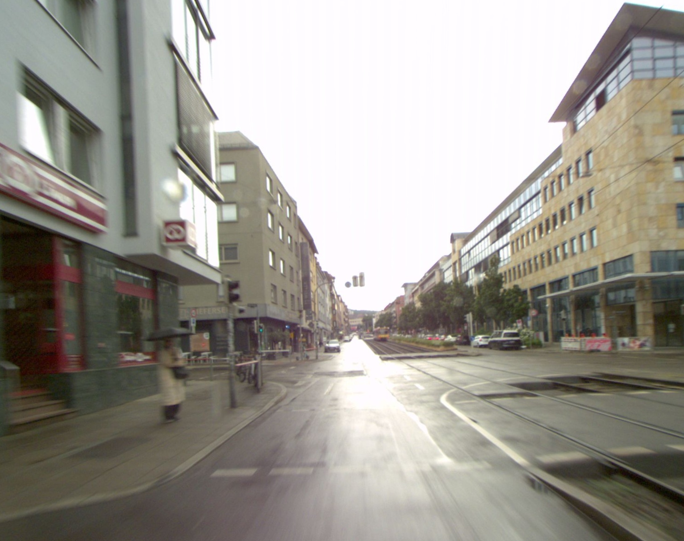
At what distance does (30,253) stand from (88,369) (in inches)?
105

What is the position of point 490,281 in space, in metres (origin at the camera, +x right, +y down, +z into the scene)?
(18.23, 1.57, 51.16)

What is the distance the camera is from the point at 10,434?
6962mm

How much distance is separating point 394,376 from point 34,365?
12.2 m

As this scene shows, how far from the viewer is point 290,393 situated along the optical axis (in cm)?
1343

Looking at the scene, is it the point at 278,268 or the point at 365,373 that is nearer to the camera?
the point at 365,373

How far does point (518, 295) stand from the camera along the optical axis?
43521 millimetres

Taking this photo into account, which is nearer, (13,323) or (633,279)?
(13,323)

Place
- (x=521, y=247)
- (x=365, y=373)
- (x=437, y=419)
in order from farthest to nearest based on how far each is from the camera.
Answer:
(x=521, y=247), (x=365, y=373), (x=437, y=419)

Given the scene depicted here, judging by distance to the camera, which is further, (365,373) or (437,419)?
(365,373)

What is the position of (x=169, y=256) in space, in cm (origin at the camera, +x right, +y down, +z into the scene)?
(-493, -32, 1259)

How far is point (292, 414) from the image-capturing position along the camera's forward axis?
376 inches

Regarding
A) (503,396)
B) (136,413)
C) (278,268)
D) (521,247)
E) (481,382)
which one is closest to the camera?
(136,413)

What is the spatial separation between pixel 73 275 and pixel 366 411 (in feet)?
23.8

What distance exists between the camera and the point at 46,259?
10685mm

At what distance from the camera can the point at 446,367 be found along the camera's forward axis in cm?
2090

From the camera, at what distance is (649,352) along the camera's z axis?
2679 centimetres

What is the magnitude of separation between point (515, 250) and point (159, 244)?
50.6 m

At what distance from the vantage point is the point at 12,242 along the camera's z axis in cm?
873

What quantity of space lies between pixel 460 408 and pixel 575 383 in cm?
639

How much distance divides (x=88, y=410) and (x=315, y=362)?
864 inches

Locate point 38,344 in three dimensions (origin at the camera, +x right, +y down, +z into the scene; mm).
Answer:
(-6290, 1595, 8864)

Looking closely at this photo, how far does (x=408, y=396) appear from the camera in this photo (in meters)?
11.6
